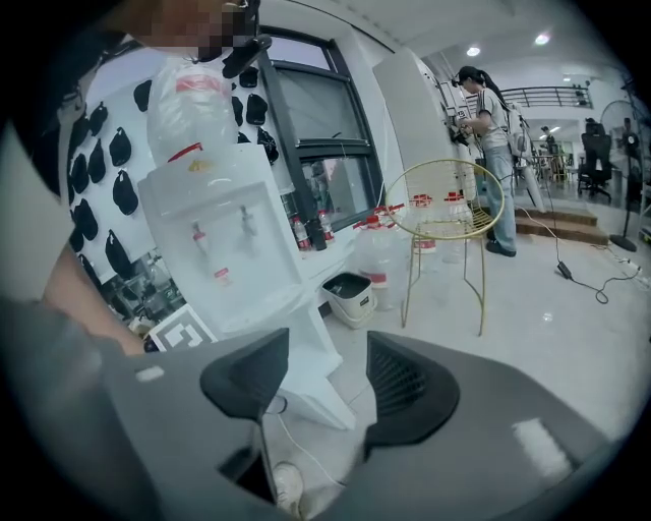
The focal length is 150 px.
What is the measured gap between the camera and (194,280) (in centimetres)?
28.0

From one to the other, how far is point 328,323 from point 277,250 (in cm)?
64.8

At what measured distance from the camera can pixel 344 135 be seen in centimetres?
119.4

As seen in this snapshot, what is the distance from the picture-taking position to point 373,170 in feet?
4.801

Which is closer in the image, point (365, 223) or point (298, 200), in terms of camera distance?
point (365, 223)

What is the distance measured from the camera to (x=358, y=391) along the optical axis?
48.0cm

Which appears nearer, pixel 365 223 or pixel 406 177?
pixel 365 223

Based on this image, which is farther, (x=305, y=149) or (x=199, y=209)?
(x=305, y=149)

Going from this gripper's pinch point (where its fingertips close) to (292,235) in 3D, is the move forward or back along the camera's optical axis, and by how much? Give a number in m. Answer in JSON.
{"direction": "forward", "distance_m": 0.296}

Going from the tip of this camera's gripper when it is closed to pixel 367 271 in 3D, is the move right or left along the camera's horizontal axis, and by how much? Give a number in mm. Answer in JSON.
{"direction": "right", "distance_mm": 217}

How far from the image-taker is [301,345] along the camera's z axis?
0.654m

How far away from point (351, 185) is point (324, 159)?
39.1 centimetres

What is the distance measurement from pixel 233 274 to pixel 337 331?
65.9 centimetres

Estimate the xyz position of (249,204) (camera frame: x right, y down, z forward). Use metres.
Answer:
(-0.187, -0.127, 0.331)

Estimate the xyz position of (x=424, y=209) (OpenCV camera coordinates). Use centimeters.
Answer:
(65.4, -32.6, 91.4)

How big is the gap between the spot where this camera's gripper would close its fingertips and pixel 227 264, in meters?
0.333

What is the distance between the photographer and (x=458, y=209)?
2.803 ft

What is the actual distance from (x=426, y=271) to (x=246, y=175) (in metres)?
1.207

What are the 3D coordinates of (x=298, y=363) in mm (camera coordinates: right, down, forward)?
(-129, 466, 585)

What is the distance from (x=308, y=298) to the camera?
457mm

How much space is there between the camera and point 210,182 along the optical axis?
0.260m

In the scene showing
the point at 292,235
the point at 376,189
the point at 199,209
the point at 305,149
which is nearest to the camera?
the point at 199,209

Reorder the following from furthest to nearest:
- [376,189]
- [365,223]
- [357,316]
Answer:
[376,189]
[365,223]
[357,316]

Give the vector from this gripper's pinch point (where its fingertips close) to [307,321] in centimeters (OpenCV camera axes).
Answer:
(-7.0, 18.9, 44.6)

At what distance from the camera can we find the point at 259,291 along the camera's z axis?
39.1 centimetres

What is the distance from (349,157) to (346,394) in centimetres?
176.6

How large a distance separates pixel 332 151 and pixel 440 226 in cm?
101.0
